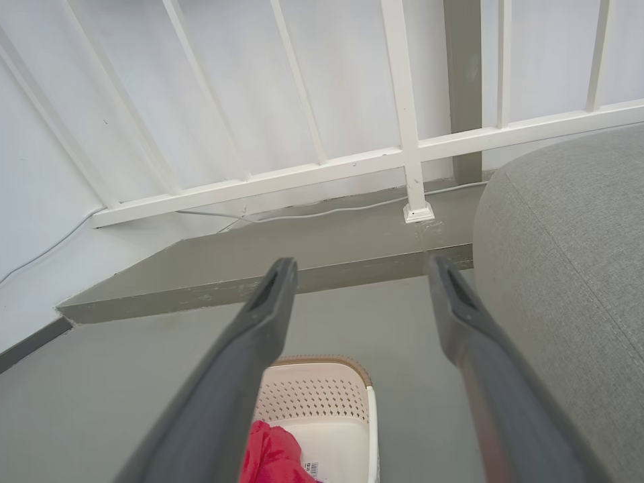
Input: the depth at the spot at pixel (x=170, y=92) (m)? Tell me briefly.
Output: 0.949 m, roughly.
Input: What's the depth to the spot at pixel (x=113, y=355) (m)? Tell me briefly.
Output: 0.836 m, roughly.
Input: I need the actual distance from the spot at pixel (x=145, y=96) to the spot at pixel (x=170, y=92), not the on-screen one. (in m) Tell me briefly.
Output: Approximately 0.076 m.
Input: What's the distance from my viewpoint to the spot at pixel (x=145, y=96) (m)? Tell me briefly.
Output: Roughly 0.960 m from the viewpoint.
Input: How far is the spot at pixel (x=56, y=322) from the spot at pixel (x=231, y=31) (m)? Tell me briefly.
Output: Just about 0.925 m.
Input: What's the range from the camera to the spot at pixel (x=274, y=240) (m)? Tell me briefly.
Output: It's roughly 0.926 m from the lens.
Input: Give me the range from the camera to the spot at pixel (x=231, y=31). (in m) Tell me briefly.
Output: Somewhere near 0.841 m.
